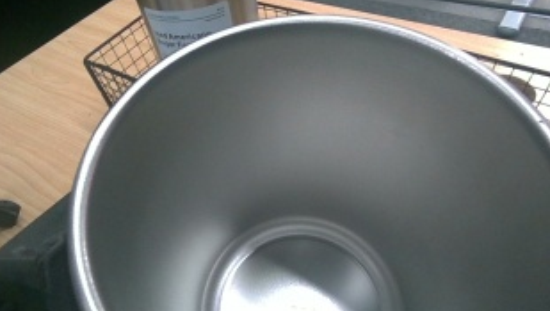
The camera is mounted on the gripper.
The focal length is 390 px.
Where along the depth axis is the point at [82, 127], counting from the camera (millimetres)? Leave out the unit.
407
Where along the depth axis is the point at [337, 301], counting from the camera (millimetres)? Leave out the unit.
106
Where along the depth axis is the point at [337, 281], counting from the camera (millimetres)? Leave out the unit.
110
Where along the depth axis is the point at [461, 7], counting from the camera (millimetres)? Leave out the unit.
1619
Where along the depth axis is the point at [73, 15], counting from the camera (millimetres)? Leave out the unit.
890
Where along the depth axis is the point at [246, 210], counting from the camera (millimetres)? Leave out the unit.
110
